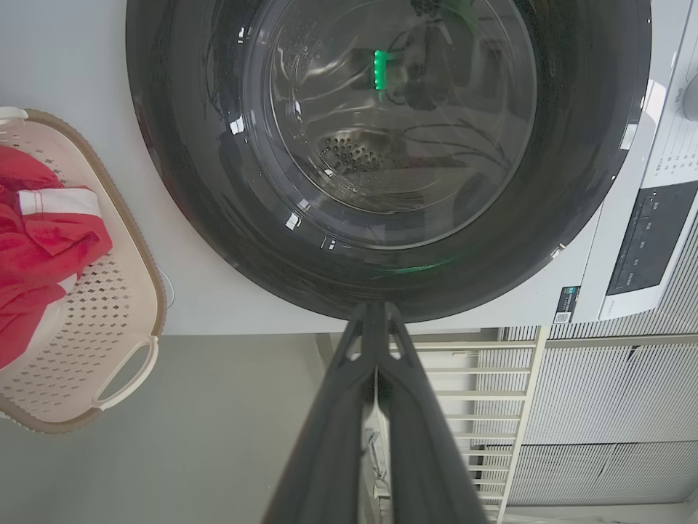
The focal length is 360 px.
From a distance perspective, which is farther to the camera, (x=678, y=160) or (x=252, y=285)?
(x=252, y=285)

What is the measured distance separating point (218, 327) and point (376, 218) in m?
0.307

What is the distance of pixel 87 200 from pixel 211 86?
0.196 m

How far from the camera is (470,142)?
0.386 m

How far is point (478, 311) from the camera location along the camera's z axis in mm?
490

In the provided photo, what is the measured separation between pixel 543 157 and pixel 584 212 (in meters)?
0.071

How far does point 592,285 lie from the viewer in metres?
0.450

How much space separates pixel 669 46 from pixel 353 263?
1.282 feet

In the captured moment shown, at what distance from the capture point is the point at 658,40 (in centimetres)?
30.4

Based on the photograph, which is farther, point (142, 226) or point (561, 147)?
point (142, 226)

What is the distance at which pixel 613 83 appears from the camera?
0.946 ft

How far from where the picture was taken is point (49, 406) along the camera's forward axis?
0.382 meters

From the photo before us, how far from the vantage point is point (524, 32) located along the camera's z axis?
0.315m

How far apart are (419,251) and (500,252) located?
9.2cm

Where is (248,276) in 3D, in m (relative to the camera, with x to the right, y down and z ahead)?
(-0.125, 0.017, 0.455)

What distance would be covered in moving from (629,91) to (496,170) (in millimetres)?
137

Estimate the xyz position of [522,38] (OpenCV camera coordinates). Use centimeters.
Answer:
(16.5, -21.3, 32.0)

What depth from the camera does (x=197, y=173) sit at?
0.390 metres

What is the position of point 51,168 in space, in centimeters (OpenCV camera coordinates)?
(-33.4, -10.5, 41.1)

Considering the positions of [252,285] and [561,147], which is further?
[252,285]

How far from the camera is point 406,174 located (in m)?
0.423
